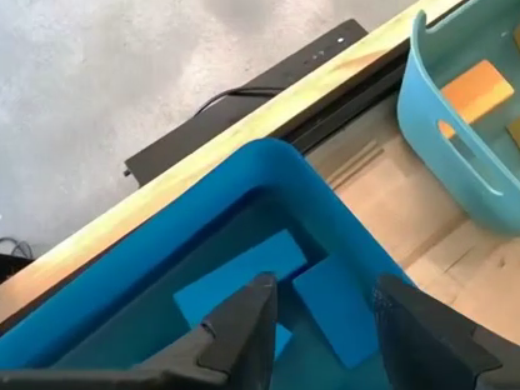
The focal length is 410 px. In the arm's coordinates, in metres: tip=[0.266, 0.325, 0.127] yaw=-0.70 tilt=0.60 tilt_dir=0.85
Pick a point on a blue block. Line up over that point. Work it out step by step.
Blue block: pixel (326, 288)
Where the gripper would land: (312, 309)
Gap right in the image ≈ 0.008 m
Gap up in the image ≈ 0.012 m
Image right, in the arm's axes = (cos(yaw), sin(yaw)) = (cos(-0.70), sin(-0.70)) = (0.765, -0.644)
Image up, in the arm's axes = (-sin(yaw), cos(yaw)) = (0.644, 0.765)
Move = gap right * image right + gap up * image up = 0.008 * (0.765, -0.644) + 0.012 * (0.644, 0.765) = (0.014, 0.004) m
New position = tip + move = (0.266, 0.325) + (0.014, 0.004) = (0.280, 0.329) m
Length of the move = sqrt(0.014^2 + 0.004^2) = 0.015 m
Lined up before moving (within 0.02 m)? 0.015 < 0.02, so yes
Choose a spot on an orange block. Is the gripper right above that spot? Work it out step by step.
Orange block: pixel (480, 89)
Where the gripper would land: (312, 309)
Gap right in the image ≈ 0.109 m
Gap up in the image ≈ 0.136 m
Image right, in the arm's axes = (cos(yaw), sin(yaw)) = (cos(-0.70), sin(-0.70)) = (0.765, -0.644)
Image up, in the arm's axes = (-sin(yaw), cos(yaw)) = (0.644, 0.765)
Move = gap right * image right + gap up * image up = 0.109 * (0.765, -0.644) + 0.136 * (0.644, 0.765) = (0.171, 0.034) m
New position = tip + move = (0.266, 0.325) + (0.171, 0.034) = (0.437, 0.359) m
Length of the move = sqrt(0.171^2 + 0.034^2) = 0.174 m
Lined up (within 0.02 m)? 0.174 >= 0.02, so no
